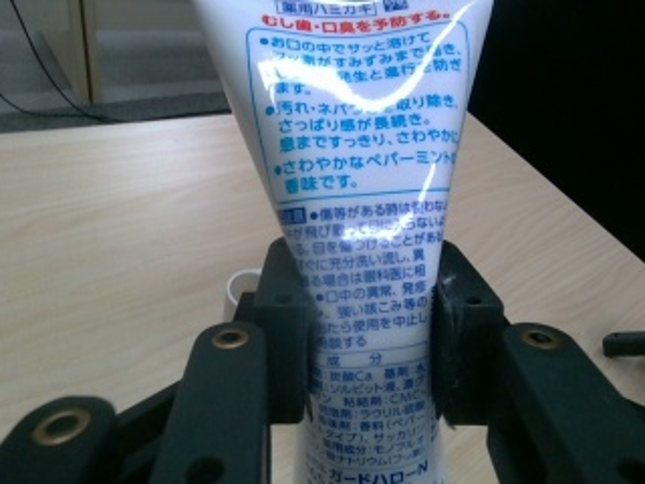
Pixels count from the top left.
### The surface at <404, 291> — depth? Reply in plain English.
Seen from the camera, the surface at <404, 291> lies at a depth of 8.2 cm.

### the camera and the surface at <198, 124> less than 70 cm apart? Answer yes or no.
Yes.

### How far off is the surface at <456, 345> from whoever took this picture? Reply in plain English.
The depth of the surface at <456, 345> is 7.7 cm.

